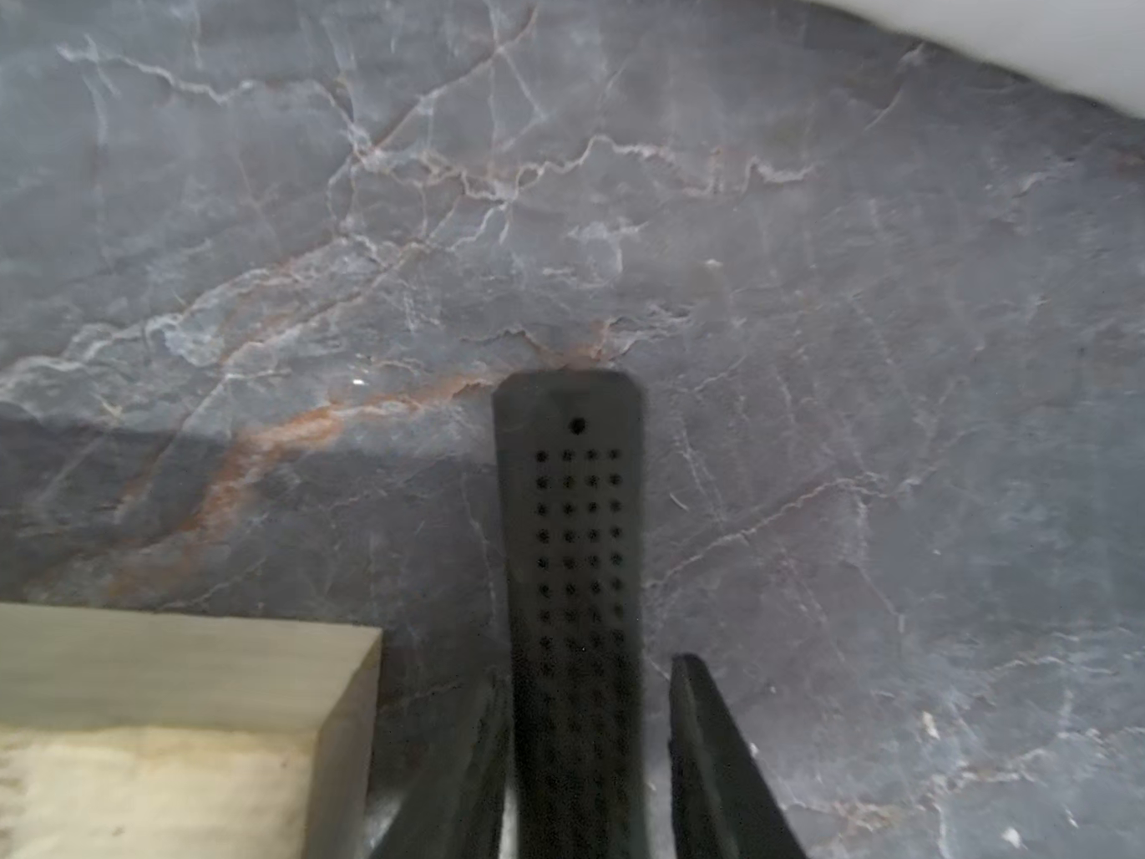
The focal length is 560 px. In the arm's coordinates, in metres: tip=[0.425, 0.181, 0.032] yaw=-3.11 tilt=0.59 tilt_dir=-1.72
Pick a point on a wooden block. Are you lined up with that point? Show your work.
Wooden block: pixel (35, 761)
Spot straight below the gripper: (598, 702)
Offset right in the picture ≈ -0.070 m
Offset up in the picture ≈ 0.007 m, ignoring height (the point only appears below the landing spot because of the viewpoint)
Picture right, in the arm's axes = (cos(yaw), sin(yaw)) = (cos(-3.11), sin(-3.11)) = (-1.000, -0.032)
Picture up, in the arm's axes = (-sin(yaw), cos(yaw)) = (0.032, -1.000)
Move = offset right × picture right + offset up × picture up = -0.070 × (-1.000, -0.032) + 0.007 × (0.032, -1.000) = (0.070, -0.005) m
New position = tip + move = (0.425, 0.181) + (0.070, -0.005) = (0.495, 0.176) m
Distance to move = √(0.070² + (-0.005)²) = 0.070 m
Lined up (within 0.02 m)? 0.070 ≥ 0.02, so no
